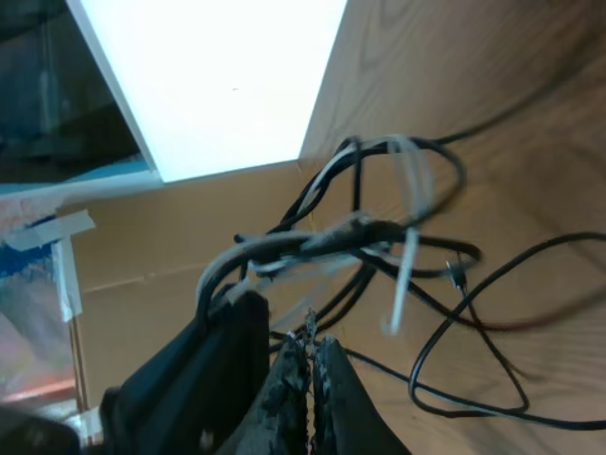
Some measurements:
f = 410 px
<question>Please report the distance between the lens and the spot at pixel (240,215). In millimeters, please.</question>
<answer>1039 millimeters</answer>
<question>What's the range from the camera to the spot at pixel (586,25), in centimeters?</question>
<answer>25.4 centimeters</answer>
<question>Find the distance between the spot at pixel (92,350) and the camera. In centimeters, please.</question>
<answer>90.7 centimeters</answer>
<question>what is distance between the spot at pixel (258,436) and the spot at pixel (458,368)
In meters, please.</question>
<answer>0.500 meters</answer>
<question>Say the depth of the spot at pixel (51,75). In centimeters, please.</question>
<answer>90.9 centimeters</answer>
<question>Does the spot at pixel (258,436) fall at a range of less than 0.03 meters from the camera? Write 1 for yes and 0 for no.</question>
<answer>0</answer>
